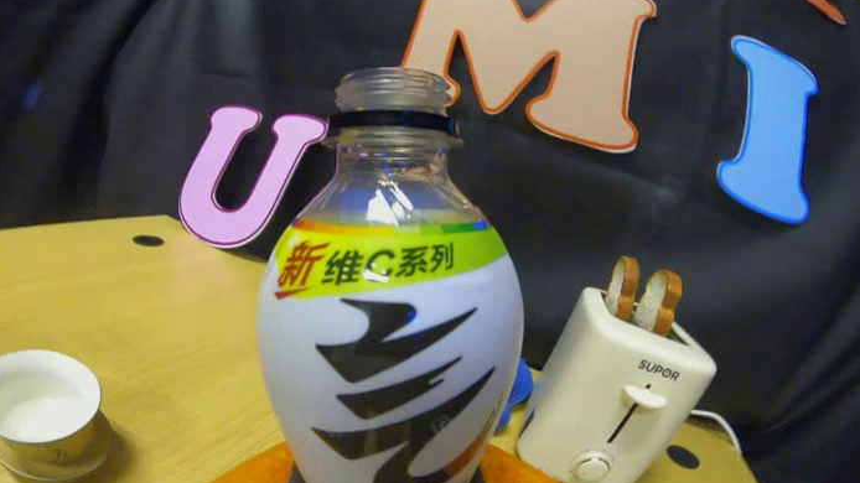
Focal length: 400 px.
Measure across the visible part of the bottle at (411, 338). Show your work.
Physical span: about 5.6 cm
Edges: (258, 305), (517, 361)
Span in the image = sqrt((517 - 258)^2 + (361 - 305)^2) = 265 px
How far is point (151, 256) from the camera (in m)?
0.620
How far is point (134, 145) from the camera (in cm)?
77.2
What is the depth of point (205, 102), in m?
0.782
